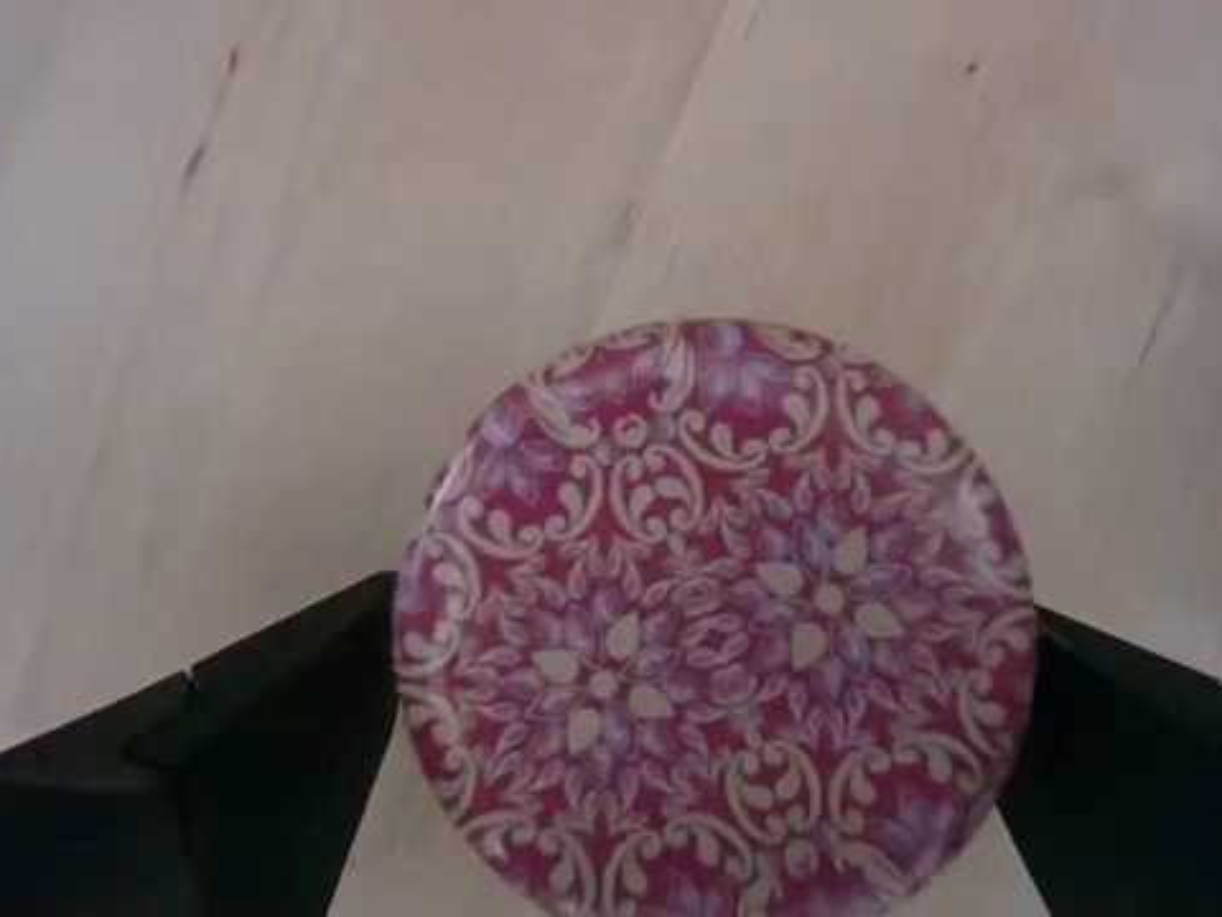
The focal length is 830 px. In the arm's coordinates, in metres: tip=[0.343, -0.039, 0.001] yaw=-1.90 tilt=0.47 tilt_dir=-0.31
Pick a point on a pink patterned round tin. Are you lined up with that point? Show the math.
Pink patterned round tin: at (719, 592)
Going straight down, the gripper lands at: (669, 611)
Error right in the image ≈ 0.003 m
Error up in the image ≈ 0.004 m
Image right, in the arm's axes = (cos(yaw), sin(yaw)) = (cos(-1.90), sin(-1.90)) = (-0.323, -0.946)
Image up, in the arm's axes = (-sin(yaw), cos(yaw)) = (0.946, -0.323)
Move = error right × image right + error up × image up = 0.003 × (-0.323, -0.946) + 0.004 × (0.946, -0.323) = (0.003, -0.004) m
Goal = tip + move = (0.343, -0.039) + (0.003, -0.004) = (0.346, -0.043) m
Distance to move = √(0.003² + (-0.004)²) = 0.005 m
Lined up (within 0.02 m)? 0.005 < 0.02, so yes
